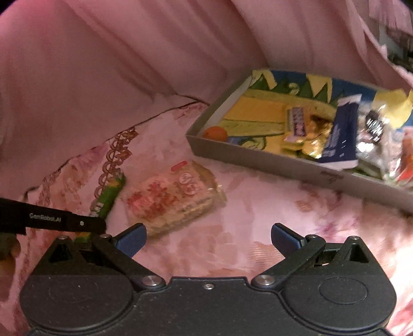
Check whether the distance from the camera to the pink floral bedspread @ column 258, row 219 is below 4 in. no
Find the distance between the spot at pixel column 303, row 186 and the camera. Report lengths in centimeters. 19.5
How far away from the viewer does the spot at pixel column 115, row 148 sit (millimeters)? 316
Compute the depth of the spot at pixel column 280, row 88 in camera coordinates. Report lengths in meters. 0.336
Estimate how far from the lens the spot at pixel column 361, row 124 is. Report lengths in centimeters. 18.0
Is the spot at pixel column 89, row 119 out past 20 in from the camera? no
